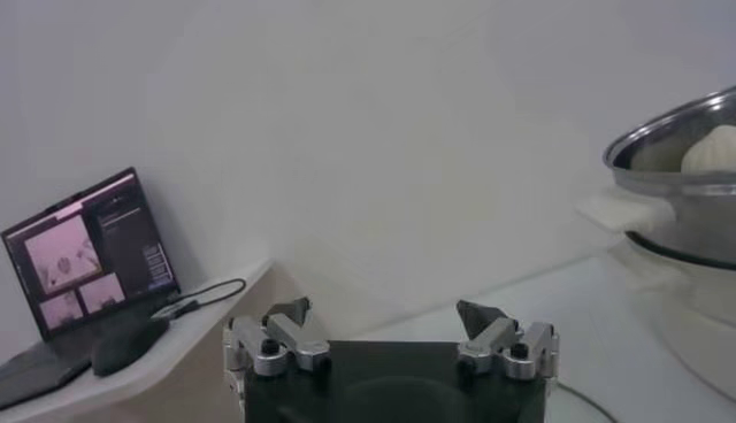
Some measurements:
Which lies at the greater depth: the spot at (x=389, y=198) or the spot at (x=694, y=356)? -> The spot at (x=389, y=198).
How far back from the lens is the spot at (x=515, y=199) in cm? -> 62.4 cm.
Work out whether the spot at (x=40, y=66) or the spot at (x=605, y=28) is the more distant one. -> The spot at (x=40, y=66).
Which has the lower depth value, the spot at (x=77, y=361) or the spot at (x=207, y=215)? -> The spot at (x=77, y=361).
